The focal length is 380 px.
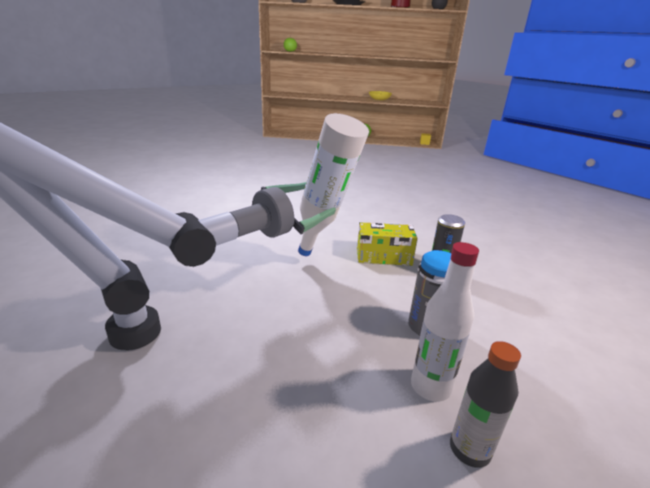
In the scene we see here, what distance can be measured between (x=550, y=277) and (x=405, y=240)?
1.092ft

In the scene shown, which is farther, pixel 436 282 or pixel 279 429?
pixel 436 282

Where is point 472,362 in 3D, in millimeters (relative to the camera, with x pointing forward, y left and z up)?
(608, -234, -188)

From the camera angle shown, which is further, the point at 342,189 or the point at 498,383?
the point at 342,189

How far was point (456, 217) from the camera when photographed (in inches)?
30.41

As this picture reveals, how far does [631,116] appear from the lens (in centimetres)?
134.1

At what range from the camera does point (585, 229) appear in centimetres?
107.1

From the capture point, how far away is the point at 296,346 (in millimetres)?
622

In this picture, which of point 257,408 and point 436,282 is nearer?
point 257,408

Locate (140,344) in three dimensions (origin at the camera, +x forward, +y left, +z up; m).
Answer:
(0.595, 0.287, -0.156)

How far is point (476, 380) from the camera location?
0.419 metres

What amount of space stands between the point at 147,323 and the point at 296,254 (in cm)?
36.3

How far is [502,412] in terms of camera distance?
411 millimetres

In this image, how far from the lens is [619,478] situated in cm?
45.4

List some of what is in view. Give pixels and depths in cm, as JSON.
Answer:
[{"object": "bottle", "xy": [446, 328], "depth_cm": 47.8}, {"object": "box", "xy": [386, 244], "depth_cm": 83.3}]

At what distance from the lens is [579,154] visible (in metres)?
1.414

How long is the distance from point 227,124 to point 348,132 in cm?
159.6

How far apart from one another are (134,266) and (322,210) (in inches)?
12.92
